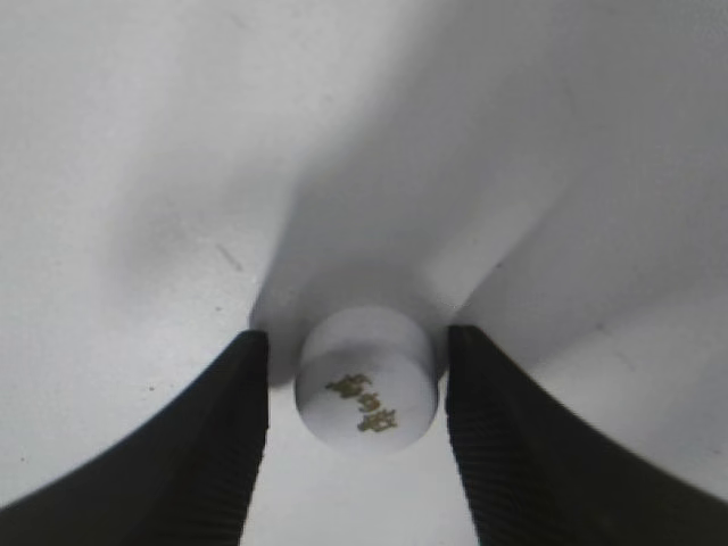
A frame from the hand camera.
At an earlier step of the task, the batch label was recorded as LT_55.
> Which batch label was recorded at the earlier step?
The recorded batch label was LT_55.
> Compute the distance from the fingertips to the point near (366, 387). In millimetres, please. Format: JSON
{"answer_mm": 19}
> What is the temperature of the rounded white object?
The temperature of the rounded white object cannot be determined from the photo.
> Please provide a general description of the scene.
A rounded white object with brownish-gold markings is positioned between two dark fingers near the bottom of the view. The background is a pale, mostly plain surface with a few small marks and soft shadows. The image is somewhat blurry.
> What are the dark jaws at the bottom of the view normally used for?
Gripping and holding objects.
